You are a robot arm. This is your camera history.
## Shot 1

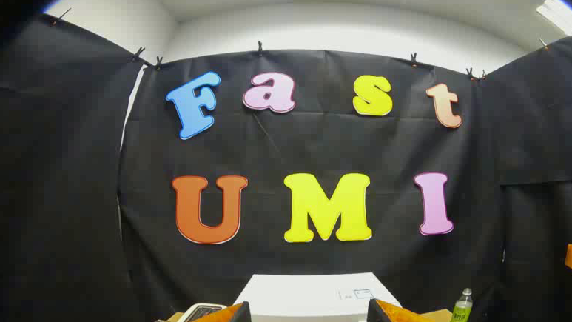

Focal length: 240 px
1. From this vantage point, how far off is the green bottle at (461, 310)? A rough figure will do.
Roughly 43 cm.
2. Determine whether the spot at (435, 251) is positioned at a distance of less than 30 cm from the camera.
No
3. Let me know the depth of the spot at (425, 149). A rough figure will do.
The spot at (425, 149) sits about 95 cm away.
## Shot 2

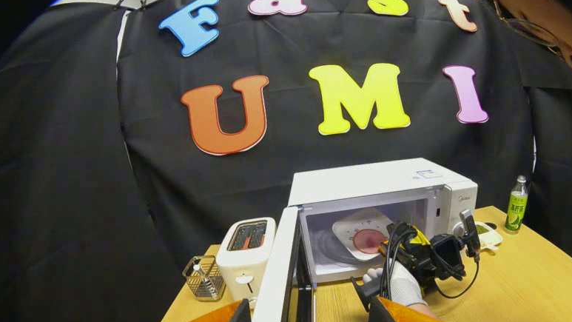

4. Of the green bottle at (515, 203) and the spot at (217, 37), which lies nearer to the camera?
The green bottle at (515, 203) is closer.
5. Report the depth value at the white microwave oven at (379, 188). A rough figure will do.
About 46 cm.
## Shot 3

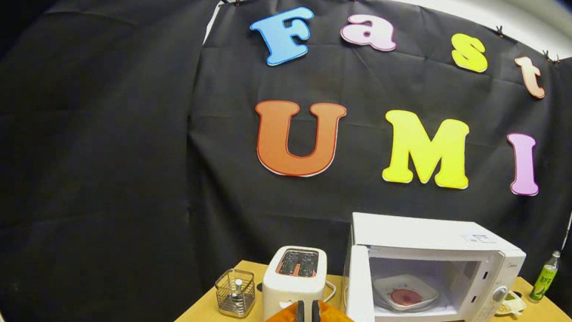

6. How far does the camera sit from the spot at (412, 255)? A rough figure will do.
Estimated at 36 cm.
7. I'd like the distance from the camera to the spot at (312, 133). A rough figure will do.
Close to 83 cm.
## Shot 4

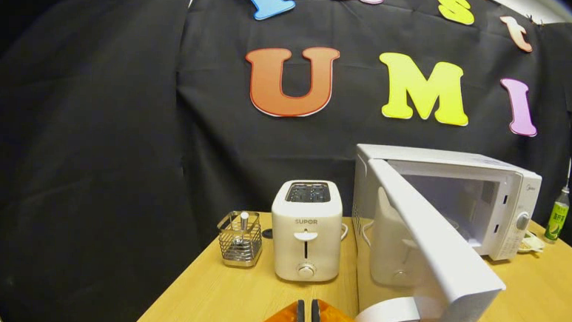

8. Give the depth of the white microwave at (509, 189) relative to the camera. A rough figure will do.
Looks like 33 cm.
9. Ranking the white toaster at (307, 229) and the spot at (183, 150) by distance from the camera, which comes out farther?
I think the spot at (183, 150).
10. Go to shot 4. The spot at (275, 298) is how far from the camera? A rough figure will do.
It's roughly 33 cm from the lens.
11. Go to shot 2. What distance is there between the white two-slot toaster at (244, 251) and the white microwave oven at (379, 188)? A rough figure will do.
Roughly 32 cm in a straight line.
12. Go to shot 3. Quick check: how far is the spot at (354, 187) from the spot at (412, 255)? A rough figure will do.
About 44 cm, straight-line.
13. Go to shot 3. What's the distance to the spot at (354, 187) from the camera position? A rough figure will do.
Depth: 79 cm.
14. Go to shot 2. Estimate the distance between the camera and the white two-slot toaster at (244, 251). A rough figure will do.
Roughly 45 cm from the viewpoint.
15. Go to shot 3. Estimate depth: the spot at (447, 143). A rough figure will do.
Its depth is about 75 cm.
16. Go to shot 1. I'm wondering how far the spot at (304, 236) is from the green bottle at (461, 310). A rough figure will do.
That's roughly 67 cm.
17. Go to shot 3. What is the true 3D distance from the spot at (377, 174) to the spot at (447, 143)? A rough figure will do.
Roughly 33 cm.
